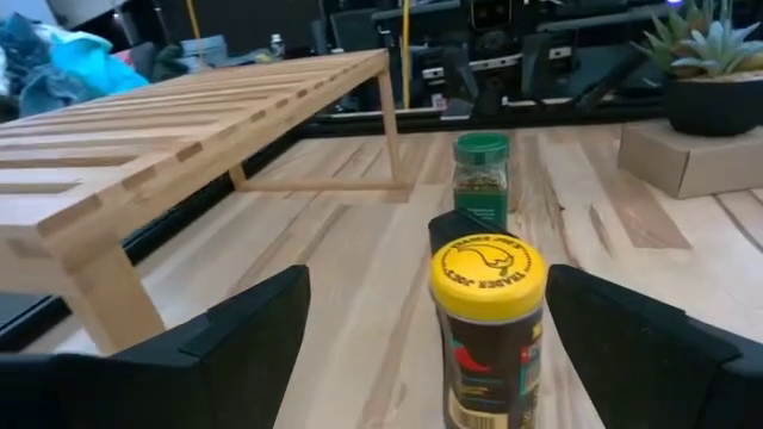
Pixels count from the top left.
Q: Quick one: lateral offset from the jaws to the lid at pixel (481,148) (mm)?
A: right 63
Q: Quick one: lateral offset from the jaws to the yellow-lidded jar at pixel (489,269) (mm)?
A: right 33
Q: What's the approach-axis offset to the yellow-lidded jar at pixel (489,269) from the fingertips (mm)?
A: 46
